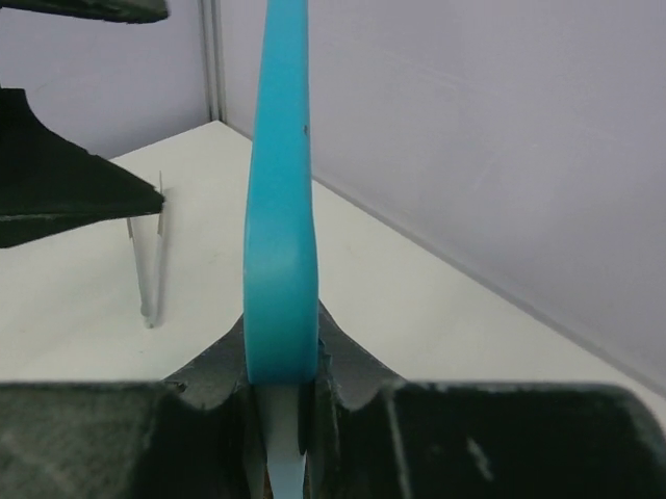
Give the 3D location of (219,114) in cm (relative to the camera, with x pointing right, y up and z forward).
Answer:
(-24.5, 28.8, 94.3)

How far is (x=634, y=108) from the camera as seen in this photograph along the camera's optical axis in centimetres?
46.8

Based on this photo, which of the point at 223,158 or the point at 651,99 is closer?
the point at 651,99

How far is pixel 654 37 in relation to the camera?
436 mm

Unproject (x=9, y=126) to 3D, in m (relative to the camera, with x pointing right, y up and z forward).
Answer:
(-0.163, 0.062, 0.211)

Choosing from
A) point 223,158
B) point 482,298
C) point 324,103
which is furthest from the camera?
point 223,158

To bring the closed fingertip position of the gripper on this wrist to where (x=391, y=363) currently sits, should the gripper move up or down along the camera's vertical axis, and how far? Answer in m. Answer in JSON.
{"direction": "down", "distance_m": 0.116}

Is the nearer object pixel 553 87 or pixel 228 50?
pixel 553 87

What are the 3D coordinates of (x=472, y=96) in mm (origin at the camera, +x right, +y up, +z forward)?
(170, 189, 570)

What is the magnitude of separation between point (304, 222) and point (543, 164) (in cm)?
54.4

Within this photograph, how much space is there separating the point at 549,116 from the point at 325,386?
53.6 centimetres

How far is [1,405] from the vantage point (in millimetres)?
31

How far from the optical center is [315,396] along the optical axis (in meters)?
0.079

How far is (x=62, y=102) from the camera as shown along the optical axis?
70.6cm

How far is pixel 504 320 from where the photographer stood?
606 mm

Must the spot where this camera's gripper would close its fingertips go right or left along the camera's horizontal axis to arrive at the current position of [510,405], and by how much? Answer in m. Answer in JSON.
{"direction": "right", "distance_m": 0.029}

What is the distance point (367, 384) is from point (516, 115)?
542mm

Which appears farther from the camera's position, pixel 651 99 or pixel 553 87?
pixel 553 87

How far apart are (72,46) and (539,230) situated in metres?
0.740

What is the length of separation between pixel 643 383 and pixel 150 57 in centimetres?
89.3

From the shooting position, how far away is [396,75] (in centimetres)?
62.8

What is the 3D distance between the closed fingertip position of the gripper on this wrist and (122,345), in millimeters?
437

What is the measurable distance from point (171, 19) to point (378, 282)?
0.591m

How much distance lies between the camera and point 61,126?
72.6 cm

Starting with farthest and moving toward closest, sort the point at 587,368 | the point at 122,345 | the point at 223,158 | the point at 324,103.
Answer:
the point at 223,158, the point at 324,103, the point at 587,368, the point at 122,345

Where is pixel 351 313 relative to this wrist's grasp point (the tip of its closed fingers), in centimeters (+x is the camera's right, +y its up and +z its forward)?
(3.8, -6.5, 43.4)

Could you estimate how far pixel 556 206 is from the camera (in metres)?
0.561
